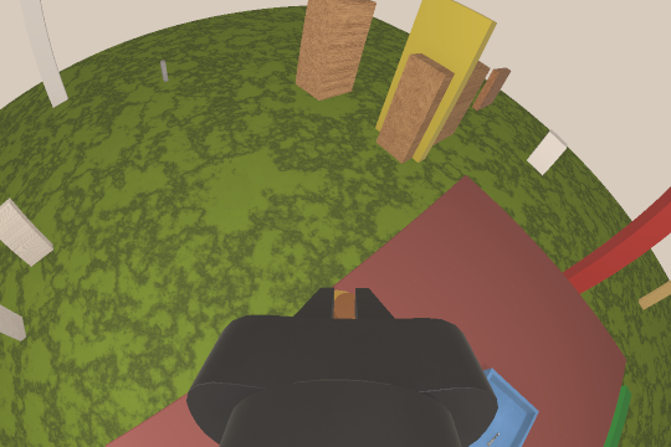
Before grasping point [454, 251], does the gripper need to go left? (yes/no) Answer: No.
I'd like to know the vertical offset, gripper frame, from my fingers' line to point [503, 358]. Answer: 27.2 cm down.
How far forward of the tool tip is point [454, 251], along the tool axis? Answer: Approx. 35.0 cm.
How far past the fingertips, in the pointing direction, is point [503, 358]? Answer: Approx. 18.7 cm.
